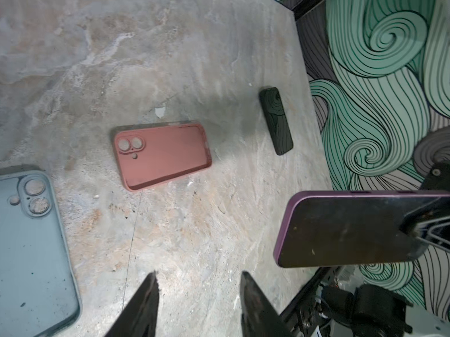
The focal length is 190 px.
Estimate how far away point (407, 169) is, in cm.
53.7
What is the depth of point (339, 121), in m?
0.637
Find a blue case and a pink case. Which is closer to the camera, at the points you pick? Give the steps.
Blue case: at (8, 246), depth: about 17.7 cm
Pink case: at (164, 155), depth: about 28.5 cm
Compare the depths: 17.7 < 28.5
Closer: blue case
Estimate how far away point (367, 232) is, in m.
0.159
